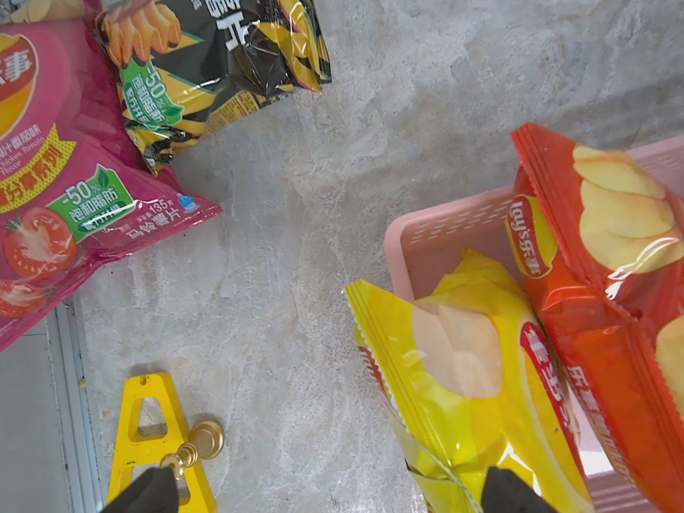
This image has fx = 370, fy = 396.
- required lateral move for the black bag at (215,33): left
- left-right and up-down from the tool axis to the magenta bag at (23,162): 227mm to the left, then 29mm up
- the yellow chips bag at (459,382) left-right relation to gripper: right
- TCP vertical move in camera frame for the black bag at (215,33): up
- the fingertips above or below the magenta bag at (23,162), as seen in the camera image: below
